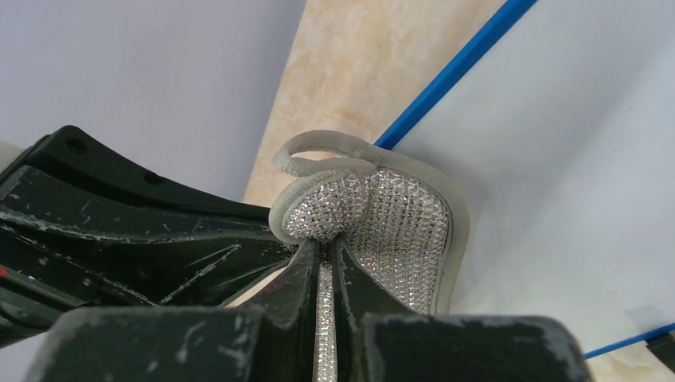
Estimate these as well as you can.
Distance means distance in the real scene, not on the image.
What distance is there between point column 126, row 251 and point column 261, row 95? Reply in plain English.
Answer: Straight line: 43.2 cm.
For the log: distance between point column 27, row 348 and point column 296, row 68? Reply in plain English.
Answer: 55.3 cm or so.
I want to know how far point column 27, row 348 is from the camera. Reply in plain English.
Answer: Point column 27, row 348 sits about 49.0 cm away.
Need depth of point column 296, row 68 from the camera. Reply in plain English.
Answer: Around 46.2 cm.
